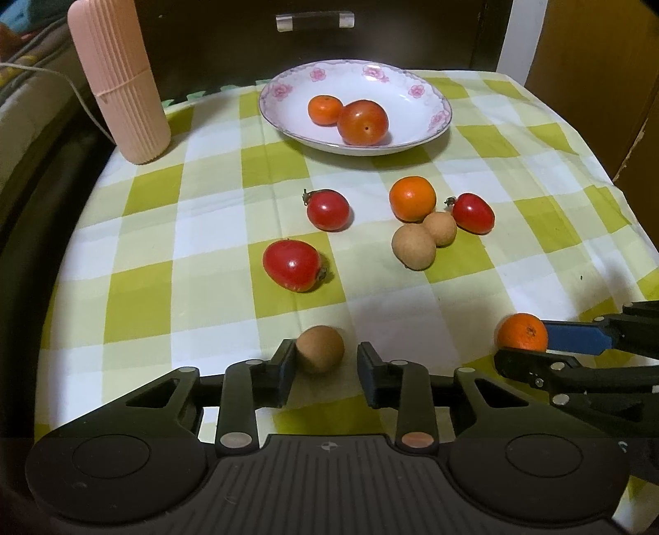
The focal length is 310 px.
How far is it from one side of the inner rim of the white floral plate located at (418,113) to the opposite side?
174 mm
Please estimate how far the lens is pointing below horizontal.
58 deg
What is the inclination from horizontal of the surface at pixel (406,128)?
11 deg
